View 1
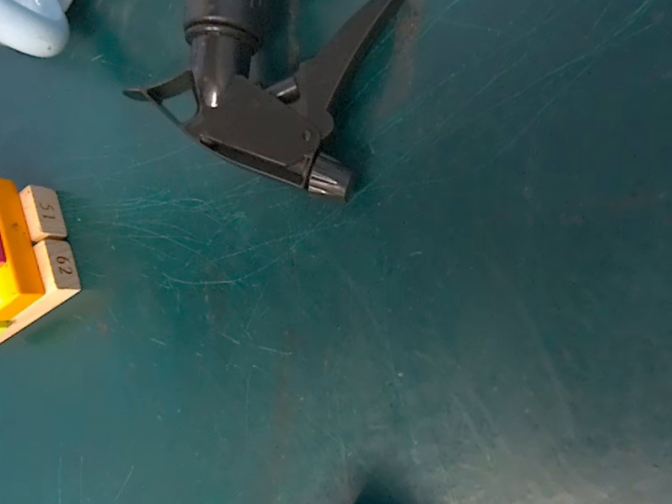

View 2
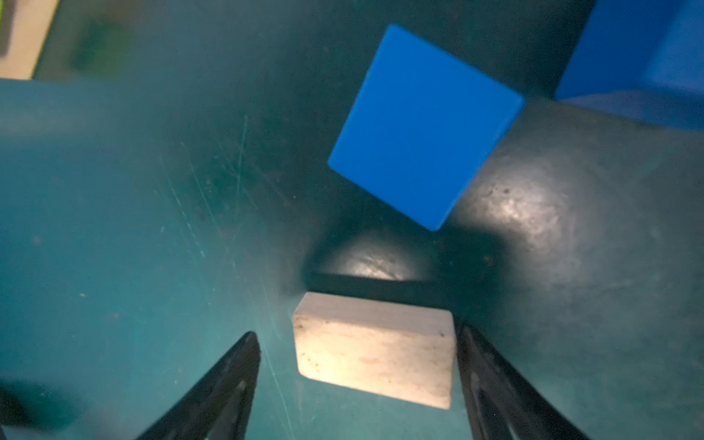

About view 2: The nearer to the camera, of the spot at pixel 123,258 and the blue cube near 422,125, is the blue cube near 422,125.
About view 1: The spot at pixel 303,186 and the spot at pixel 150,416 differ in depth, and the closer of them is the spot at pixel 303,186.
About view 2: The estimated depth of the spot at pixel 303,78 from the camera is 8.4 cm.
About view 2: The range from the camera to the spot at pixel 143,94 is 10.3 cm.
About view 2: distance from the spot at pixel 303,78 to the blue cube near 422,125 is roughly 5.2 cm
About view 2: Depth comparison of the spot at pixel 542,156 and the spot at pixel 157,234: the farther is the spot at pixel 157,234.
